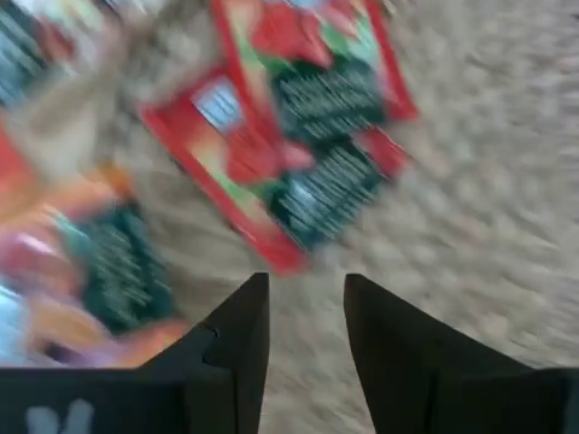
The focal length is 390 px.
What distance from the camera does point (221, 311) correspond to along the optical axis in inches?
3.14

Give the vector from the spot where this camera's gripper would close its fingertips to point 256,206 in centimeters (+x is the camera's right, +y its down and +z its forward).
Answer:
(-1.7, -2.3, 2.7)

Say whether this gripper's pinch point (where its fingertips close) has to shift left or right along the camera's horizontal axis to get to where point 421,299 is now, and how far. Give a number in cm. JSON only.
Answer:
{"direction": "right", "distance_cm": 4.4}

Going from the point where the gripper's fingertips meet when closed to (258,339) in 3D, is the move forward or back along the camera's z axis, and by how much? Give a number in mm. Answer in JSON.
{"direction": "back", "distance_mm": 32}

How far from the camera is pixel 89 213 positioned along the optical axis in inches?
5.01

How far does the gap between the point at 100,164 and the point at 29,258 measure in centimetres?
3.9

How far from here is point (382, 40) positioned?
0.503 feet

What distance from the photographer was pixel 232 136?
136 millimetres

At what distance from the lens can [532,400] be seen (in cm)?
4.2

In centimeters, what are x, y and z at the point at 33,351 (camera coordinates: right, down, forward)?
(-8.2, 4.3, 12.0)

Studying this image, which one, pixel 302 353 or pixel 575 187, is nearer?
pixel 302 353

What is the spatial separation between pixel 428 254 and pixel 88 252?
0.12 m

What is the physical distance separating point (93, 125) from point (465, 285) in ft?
0.49

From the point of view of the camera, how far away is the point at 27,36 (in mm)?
135

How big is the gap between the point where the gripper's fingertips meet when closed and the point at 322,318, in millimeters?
35

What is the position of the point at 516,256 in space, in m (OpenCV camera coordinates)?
(0.088, 0.015, 0.155)

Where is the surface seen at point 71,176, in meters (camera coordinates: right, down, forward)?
(-0.077, -0.014, 0.134)

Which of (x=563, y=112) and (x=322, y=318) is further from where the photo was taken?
(x=563, y=112)

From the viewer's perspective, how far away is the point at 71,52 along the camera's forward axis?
0.451 ft

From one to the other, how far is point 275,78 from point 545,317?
5.36 inches

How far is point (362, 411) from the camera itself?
138 mm

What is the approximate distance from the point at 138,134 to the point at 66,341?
7.4cm

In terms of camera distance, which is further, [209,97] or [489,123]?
[489,123]

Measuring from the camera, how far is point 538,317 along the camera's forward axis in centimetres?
15.3

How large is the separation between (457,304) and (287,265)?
66 mm
